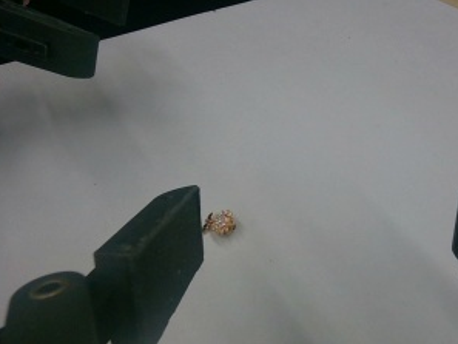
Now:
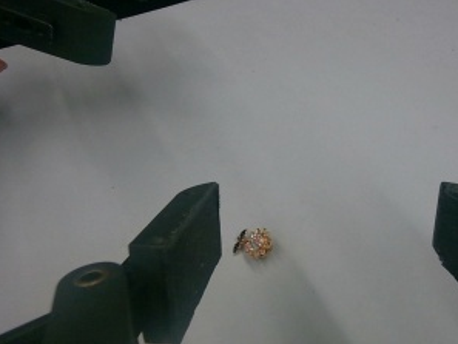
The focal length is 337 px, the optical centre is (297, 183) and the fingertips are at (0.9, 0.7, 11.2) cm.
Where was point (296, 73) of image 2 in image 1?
[261, 85]
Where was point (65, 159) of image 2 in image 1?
[50, 163]
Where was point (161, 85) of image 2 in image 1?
[137, 97]
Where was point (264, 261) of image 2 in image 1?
[228, 237]
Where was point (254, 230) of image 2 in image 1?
[219, 212]
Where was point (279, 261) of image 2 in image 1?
[244, 239]
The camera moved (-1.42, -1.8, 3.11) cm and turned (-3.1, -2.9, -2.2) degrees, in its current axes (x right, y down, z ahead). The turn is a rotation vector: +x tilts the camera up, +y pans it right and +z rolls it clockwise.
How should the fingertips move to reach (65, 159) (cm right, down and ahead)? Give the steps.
Same point in image 1: (50, 163)
Lens distortion: small
With the camera's turn undone = (50, 163) rotated by (3.1, 2.9, 2.2) degrees = (75, 137)
Disparity in y = 137 − 159 = -22 px
Pixels from centre = 137 − 183 = -46 px
Depth = (focal length × move down − pixels from centre × move ahead) / disparity = (337 × (-1.8) − (-46) × 3.11) / (-22) = (-606.6 − (-143.06)) / (-22) = -463.54 / (-22) = 21.1 cm
Right of the camera ≈ -14.7 cm
Down from the camera ≈ -1.5 cm
From the fingertips = (right, down, depth) − fingertips = (-14.7, -1.5, 21.1) − (0.9, 0.7, 11.2) = (-15.6, -2.2, 9.9) cm
Would closing now pinch that exact spot? no
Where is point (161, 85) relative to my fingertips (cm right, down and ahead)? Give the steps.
Same point in image 1: (137, 97)
Lens distortion: small
With the camera's turn undone = (137, 97) rotated by (3.1, 2.9, 2.2) degrees = (159, 74)
Disparity in y = 74 − 85 = -11 px
Pixels from centre = 74 − 183 = -109 px
Depth = (focal length × move down − pixels from centre × move ahead) / disparity = (337 × (-1.8) − (-109) × 3.11) / (-11) = (-606.6 − (-338.99)) / (-11) = -267.61 / (-11) = 24.3 cm
Right of the camera = (x − centre x) × depth / focal length = (161 − 297) × 24.3 / 337 = -9.8 cm
Down from the camera = (y − centre y) × depth / focal length = (85 − 183) × 24.3 / 337 = -7.1 cm
From the fingertips = (right, down, depth) − fingertips = (-9.8, -7.1, 24.3) − (0.9, 0.7, 11.2) = (-10.7, -7.8, 13.1) cm
Would closing now pinch that exact spot? no
